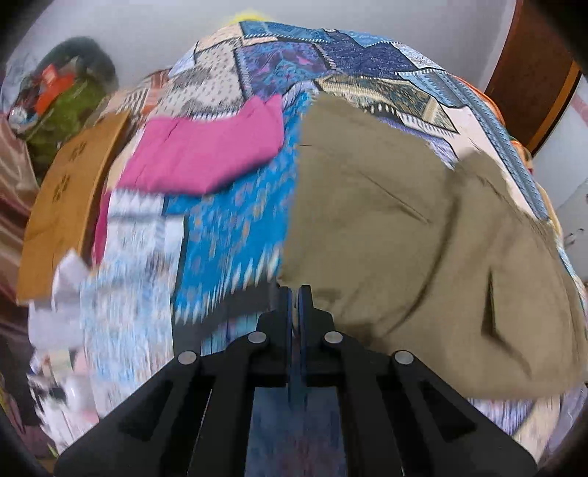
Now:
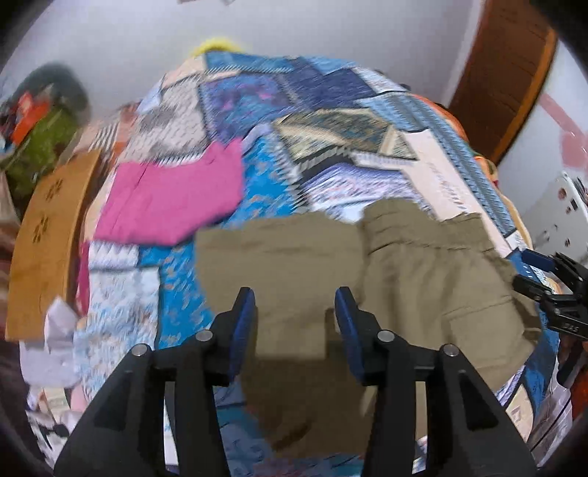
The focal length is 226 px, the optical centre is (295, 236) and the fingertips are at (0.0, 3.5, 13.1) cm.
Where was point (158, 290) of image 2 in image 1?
[182, 240]
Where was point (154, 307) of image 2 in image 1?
[176, 258]
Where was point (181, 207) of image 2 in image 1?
[214, 156]
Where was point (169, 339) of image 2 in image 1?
[190, 293]
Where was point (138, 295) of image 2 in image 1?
[159, 245]
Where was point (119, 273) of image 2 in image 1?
[141, 221]
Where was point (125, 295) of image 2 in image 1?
[144, 245]
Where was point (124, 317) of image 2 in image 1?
[141, 268]
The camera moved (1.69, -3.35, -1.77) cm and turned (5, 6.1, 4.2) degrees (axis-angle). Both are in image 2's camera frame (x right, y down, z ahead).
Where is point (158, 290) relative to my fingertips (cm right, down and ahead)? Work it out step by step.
In image 1: (182, 240)
Lens distortion: too large to triangulate
Depth ≈ 24.7 cm
Right of the camera ≈ -17.6 cm
Down from the camera ≈ 6.9 cm
Offset = (right, down, depth) − fingertips = (-17.6, 6.9, 24.7) − (0.0, 3.5, 13.1) = (-17.6, 3.4, 11.6) cm
Would closing now pinch that exact spot? no
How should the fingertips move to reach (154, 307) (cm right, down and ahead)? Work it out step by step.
In image 1: (176, 258)
Lens distortion: too large to triangulate
Depth ≈ 23.0 cm
Right of the camera ≈ -17.4 cm
Down from the camera ≈ 8.8 cm
Offset = (right, down, depth) − fingertips = (-17.4, 8.8, 23.0) − (0.0, 3.5, 13.1) = (-17.4, 5.3, 9.9) cm
Would closing now pinch that exact spot? no
